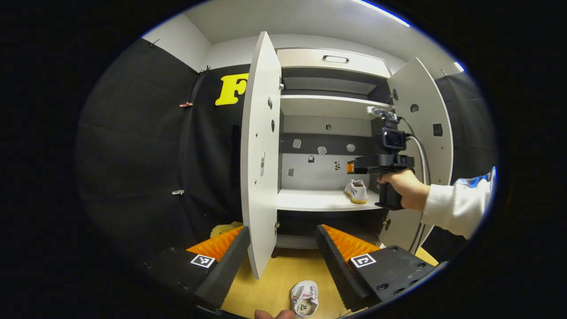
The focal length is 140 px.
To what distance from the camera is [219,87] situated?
35.53 inches

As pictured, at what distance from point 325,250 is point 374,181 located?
66.8 cm

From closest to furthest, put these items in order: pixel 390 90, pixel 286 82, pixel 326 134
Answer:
pixel 390 90 → pixel 286 82 → pixel 326 134

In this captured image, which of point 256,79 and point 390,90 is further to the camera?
point 390,90

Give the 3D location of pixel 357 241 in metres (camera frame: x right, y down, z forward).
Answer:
(0.068, 0.084, 0.097)

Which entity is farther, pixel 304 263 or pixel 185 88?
pixel 185 88

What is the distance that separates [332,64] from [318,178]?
0.623 m

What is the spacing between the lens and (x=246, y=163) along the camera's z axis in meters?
0.219

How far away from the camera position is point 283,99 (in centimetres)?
49.7

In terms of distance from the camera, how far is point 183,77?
70.7 cm

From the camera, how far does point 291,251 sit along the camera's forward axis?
0.561 m

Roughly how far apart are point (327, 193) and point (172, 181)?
0.941 metres

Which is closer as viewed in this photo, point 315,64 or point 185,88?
point 315,64

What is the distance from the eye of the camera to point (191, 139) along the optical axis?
33.29 inches

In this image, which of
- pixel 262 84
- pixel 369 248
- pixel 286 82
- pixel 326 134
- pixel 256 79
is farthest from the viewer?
pixel 326 134

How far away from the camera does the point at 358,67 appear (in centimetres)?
40.5

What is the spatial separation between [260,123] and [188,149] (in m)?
0.833

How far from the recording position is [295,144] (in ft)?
2.390

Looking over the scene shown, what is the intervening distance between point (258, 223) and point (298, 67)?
0.611 metres

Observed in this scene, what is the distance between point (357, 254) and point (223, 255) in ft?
0.352

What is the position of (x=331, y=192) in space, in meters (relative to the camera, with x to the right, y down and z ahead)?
(0.242, 0.177, 0.662)

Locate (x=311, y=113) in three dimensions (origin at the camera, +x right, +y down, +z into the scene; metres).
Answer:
(0.144, -0.270, 0.670)

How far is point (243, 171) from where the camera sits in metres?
0.220
